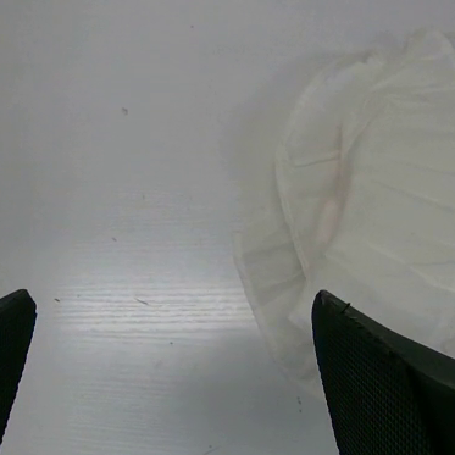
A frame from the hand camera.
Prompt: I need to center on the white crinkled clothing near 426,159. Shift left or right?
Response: Right.

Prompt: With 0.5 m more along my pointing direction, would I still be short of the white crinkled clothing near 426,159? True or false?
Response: False.

